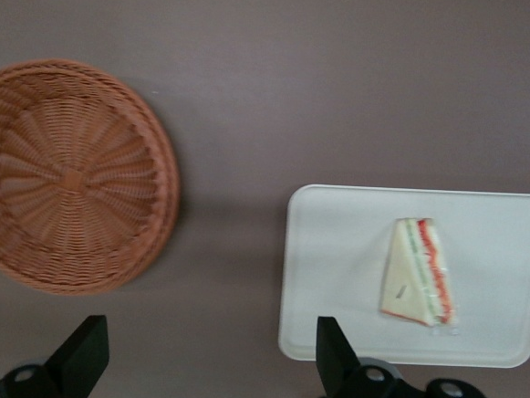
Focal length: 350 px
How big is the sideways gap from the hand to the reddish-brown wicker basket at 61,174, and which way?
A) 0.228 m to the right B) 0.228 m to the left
B)
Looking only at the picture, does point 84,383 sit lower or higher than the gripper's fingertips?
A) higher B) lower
B)
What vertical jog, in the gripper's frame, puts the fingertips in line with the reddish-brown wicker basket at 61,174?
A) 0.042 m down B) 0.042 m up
B)
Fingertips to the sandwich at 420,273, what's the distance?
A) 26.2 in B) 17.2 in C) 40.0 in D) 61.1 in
B)
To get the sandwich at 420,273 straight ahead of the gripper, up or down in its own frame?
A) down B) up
A)
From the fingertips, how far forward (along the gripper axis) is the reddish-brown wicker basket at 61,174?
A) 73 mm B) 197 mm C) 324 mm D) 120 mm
C)
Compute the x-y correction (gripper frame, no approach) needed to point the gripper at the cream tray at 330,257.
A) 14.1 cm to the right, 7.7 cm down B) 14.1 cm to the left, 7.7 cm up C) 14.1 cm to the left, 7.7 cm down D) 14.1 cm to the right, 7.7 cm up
A)
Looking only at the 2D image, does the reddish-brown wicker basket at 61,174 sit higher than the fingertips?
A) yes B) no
A)
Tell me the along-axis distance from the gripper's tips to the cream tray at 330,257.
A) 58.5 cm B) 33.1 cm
B)
